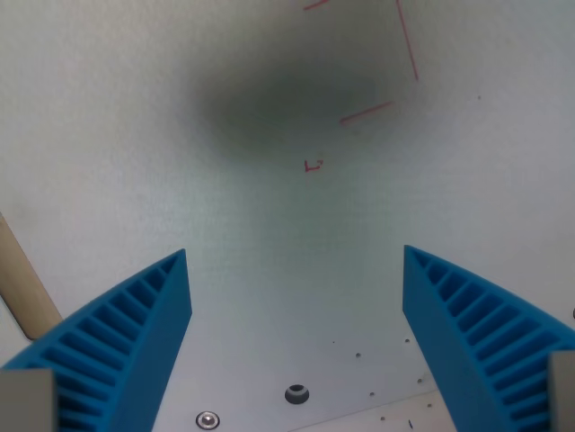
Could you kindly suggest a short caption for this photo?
Blue gripper jaws above a marked pale surface
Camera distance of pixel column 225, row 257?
0.355 m
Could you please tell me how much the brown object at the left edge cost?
I'm afraid the photo can't tell me what it cost.
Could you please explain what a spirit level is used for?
It is used to check whether a surface is perfectly horizontal or vertical.
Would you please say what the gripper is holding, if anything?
Nothing; it's empty.
